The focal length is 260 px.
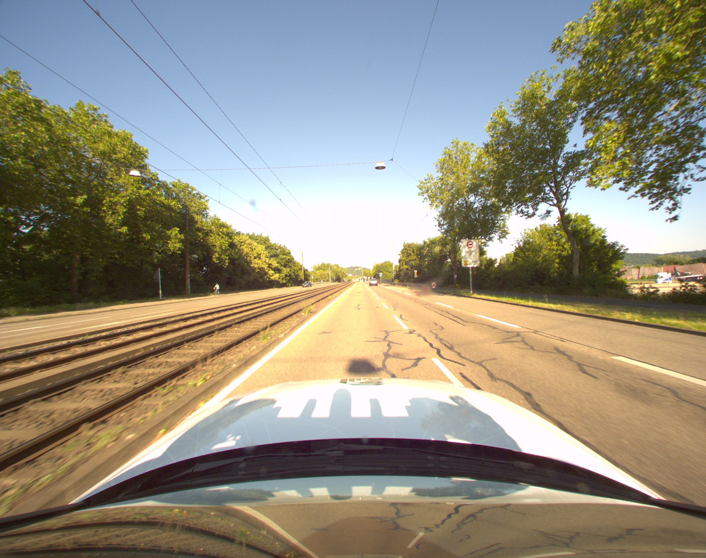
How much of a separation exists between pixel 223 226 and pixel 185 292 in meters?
10.4

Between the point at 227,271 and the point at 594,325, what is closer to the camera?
the point at 594,325

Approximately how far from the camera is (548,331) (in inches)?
289

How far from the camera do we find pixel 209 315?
13.2 metres

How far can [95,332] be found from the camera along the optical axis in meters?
8.47

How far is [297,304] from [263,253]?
153 ft

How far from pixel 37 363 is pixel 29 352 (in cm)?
130

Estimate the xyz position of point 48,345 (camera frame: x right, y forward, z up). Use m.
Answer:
(-8.34, 7.12, -1.80)

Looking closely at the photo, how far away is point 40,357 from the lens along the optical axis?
20.3 ft

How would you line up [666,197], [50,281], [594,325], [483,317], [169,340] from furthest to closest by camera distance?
[50,281]
[666,197]
[483,317]
[594,325]
[169,340]

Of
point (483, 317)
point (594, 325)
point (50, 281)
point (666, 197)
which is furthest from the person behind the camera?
point (50, 281)

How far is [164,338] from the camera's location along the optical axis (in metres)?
7.25

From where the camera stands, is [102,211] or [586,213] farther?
[586,213]

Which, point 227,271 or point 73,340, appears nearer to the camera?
point 73,340

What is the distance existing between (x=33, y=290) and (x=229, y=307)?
18.2 meters

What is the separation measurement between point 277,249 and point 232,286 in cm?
2758

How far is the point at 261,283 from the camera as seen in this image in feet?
195

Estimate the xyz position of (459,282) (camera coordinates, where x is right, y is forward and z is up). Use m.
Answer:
(13.54, 35.13, -0.67)

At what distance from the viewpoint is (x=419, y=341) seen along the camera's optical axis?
21.4 feet

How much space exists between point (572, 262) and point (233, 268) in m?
45.6

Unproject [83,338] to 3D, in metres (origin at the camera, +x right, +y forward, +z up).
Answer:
(-8.11, 7.81, -1.79)

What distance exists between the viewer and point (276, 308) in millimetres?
14296

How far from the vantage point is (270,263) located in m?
63.3
